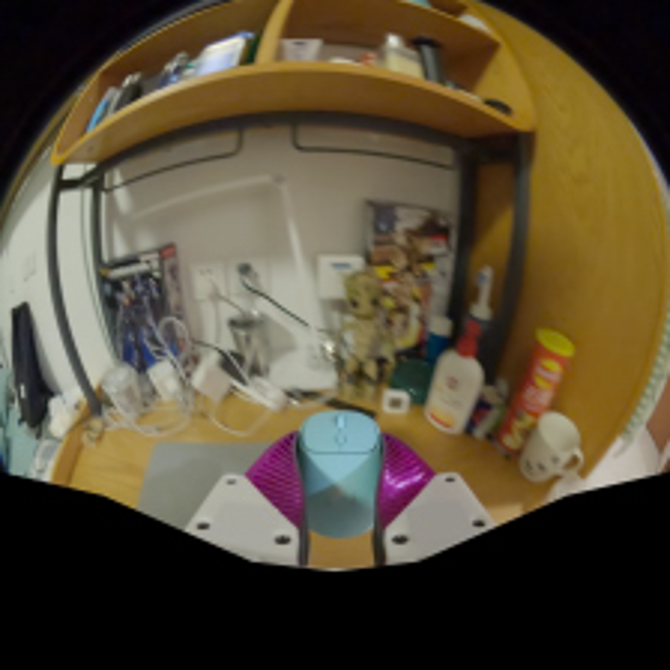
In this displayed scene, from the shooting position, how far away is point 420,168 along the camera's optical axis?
0.485 meters

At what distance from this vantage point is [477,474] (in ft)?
1.060

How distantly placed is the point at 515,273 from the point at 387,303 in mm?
276

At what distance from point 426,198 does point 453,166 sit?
12.2 cm

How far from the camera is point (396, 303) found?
1.782 feet

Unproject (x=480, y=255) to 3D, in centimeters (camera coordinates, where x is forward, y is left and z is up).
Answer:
(51.8, -33.3, 18.1)

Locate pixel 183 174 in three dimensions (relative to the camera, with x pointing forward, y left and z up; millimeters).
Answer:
(405, 322, 338)

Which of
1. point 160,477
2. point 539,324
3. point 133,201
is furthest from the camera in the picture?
point 133,201

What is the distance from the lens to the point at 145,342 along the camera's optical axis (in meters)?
0.475

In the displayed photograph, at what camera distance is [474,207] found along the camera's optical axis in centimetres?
49.3

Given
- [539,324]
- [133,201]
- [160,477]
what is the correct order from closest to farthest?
[160,477] < [539,324] < [133,201]

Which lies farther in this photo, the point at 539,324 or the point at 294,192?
the point at 294,192

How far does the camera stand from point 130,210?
0.405 meters

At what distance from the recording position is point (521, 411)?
0.323 meters

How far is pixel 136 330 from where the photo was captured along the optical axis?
45.8cm

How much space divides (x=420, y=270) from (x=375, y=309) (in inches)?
5.24

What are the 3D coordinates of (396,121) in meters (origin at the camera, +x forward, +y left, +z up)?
(0.321, -0.103, 0.361)

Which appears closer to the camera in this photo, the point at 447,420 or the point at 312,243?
the point at 447,420

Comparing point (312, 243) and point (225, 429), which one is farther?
point (312, 243)

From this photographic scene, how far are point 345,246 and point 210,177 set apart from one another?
33.3cm

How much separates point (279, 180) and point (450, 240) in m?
0.363

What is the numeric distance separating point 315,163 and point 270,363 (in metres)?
0.446

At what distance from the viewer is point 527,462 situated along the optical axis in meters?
0.290
